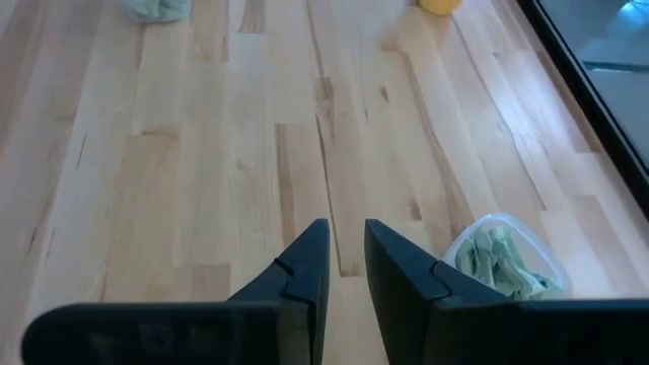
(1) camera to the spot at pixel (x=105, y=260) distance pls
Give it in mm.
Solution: 244 millimeters
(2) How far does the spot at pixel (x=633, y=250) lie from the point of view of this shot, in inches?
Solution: 13.3 inches
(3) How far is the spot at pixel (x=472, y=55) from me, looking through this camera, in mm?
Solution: 441 millimeters
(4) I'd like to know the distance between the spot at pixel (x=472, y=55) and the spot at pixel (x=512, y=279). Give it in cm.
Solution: 32.4 centimeters
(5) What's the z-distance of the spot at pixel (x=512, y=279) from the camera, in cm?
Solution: 23.2 centimeters
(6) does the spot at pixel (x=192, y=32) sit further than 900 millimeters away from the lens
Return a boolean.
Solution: false
